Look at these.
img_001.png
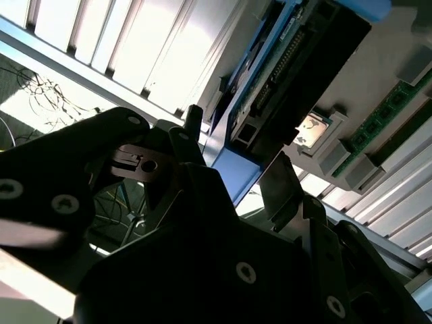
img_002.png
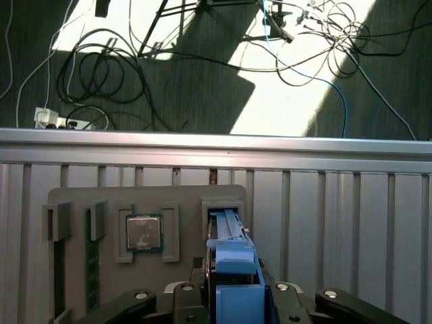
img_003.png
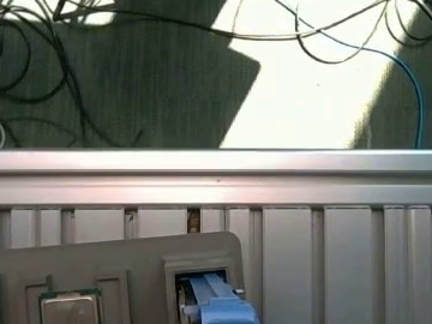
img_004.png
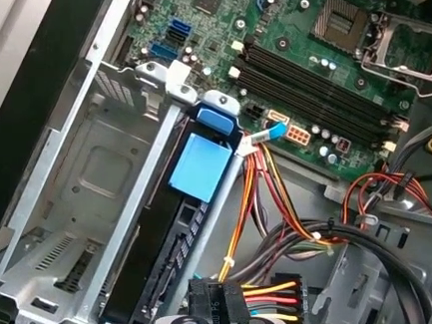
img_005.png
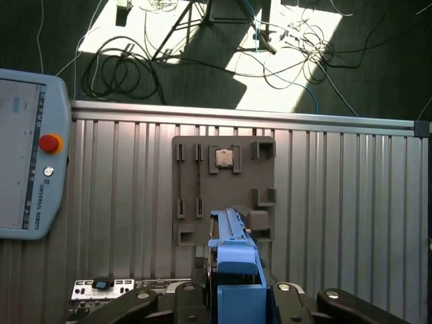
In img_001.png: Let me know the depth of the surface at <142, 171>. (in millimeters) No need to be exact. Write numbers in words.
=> one hundred six millimetres
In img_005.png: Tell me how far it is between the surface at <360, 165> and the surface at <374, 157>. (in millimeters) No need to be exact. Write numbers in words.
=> forty-one millimetres
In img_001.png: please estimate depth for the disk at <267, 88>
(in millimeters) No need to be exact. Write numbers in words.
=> one hundred ten millimetres
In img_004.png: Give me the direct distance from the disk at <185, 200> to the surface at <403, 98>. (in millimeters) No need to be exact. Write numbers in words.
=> two hundred fifty-four millimetres
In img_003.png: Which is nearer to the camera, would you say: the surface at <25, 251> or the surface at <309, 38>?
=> the surface at <25, 251>
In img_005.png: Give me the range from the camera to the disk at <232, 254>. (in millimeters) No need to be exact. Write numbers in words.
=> one hundred eighteen millimetres
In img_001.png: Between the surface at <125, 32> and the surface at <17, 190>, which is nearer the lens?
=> the surface at <17, 190>
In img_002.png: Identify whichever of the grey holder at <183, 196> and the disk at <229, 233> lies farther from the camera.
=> the grey holder
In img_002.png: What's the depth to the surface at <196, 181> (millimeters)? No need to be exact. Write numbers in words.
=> two hundred eighty-eight millimetres
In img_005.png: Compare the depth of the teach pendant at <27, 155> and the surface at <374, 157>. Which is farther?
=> the surface at <374, 157>
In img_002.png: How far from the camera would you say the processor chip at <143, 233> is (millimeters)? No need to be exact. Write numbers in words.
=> two hundred sixty-five millimetres
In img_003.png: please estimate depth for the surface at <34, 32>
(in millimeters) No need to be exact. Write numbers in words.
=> one thousand one hundred sixty-five millimetres
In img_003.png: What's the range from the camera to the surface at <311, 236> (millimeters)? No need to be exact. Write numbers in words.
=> three hundred six millimetres
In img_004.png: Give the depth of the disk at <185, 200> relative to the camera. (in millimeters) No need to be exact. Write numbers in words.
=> one hundred eighty-two millimetres
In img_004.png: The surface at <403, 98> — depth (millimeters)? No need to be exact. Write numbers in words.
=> three hundred fifty millimetres
